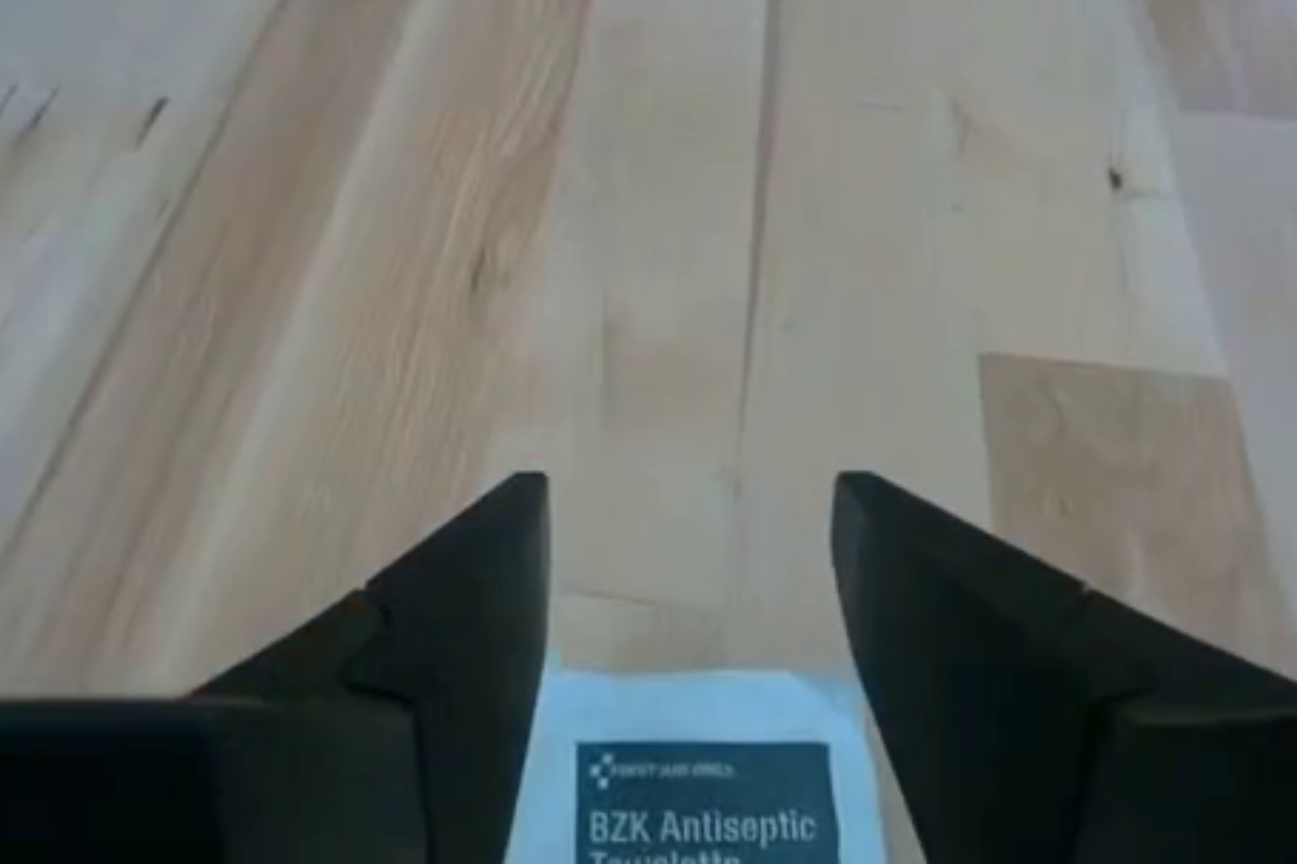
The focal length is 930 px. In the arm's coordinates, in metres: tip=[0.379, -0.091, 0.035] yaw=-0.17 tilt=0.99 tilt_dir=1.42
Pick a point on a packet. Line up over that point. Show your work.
Packet: pixel (699, 796)
Where the gripper would land: (688, 645)
Error right in the image ≈ 0.000 m
Error up in the image ≈ -0.022 m
Image right, in the arm's axes = (cos(yaw), sin(yaw)) = (cos(-0.17), sin(-0.17)) = (0.986, -0.169)
Image up, in the arm's axes = (-sin(yaw), cos(yaw)) = (0.169, 0.986)
Move = error right * image right + error up * image up = 0.000 * (0.986, -0.169) + (-0.022) * (0.169, 0.986) = (-0.004, -0.022) m
Target = tip + move = (0.379, -0.091) + (-0.004, -0.022) = (0.375, -0.113) m
Distance to move = sqrt((-0.004)^2 + (-0.022)^2) = 0.022 m
Lined up before moving (within 0.02 m)? 0.022 >= 0.02, so no
